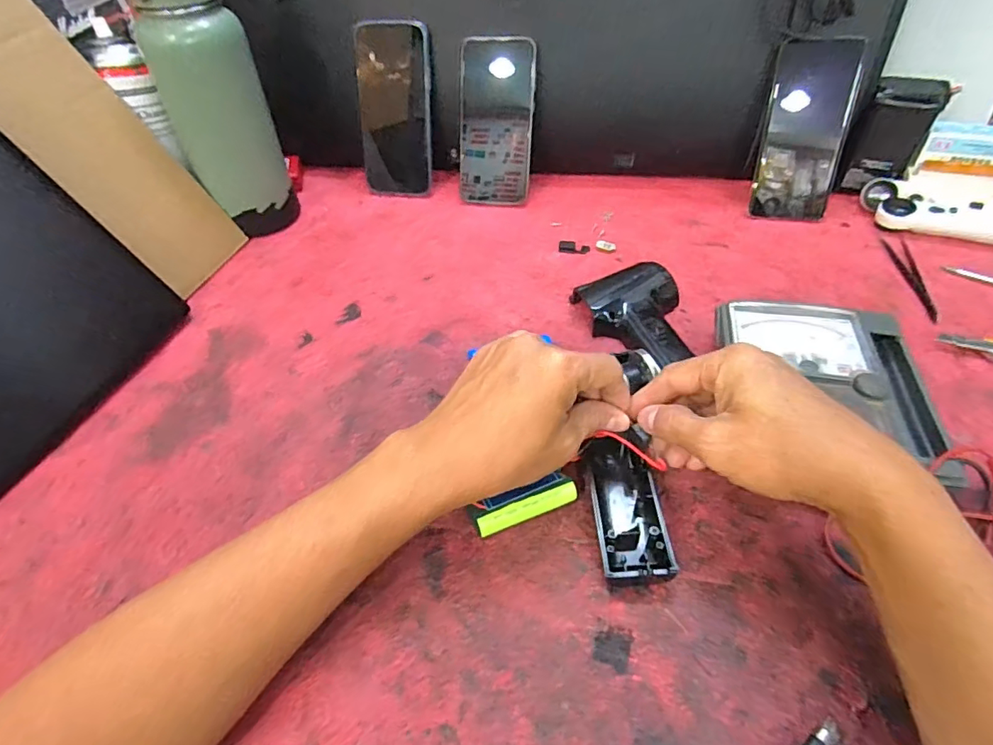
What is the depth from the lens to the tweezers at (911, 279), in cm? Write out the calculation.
Opposite edges: (885, 238), (935, 324)
True span parallel to the image plane ≈ 8.8 cm
Span in pixels = √((935 - 885)² + (324 - 238)²) = 99 px
Focal length ≈ 530 px
Distance = focal length × true span / span in pixels = 530 × 8.8 / 99 = 47.1 cm
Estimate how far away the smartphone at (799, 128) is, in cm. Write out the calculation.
Opposite edges: (825, 37), (788, 220)
True span parallel to the image plane ≈ 18.2 cm
Span in pixels = √((825 - 788)² + (220 - 37)²) = 187 px
Distance = focal length × true span / span in pixels = 530 × 18.2 / 187 = 51.6 cm
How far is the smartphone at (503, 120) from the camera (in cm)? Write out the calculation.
Opposite edges: (498, 36), (496, 205)
True span parallel to the image plane ≈ 18.1 cm
Span in pixels = √((498 - 496)² + (205 - 36)²) = 169 px
Distance = focal length × true span / span in pixels = 530 × 18.1 / 169 = 56.8 cm
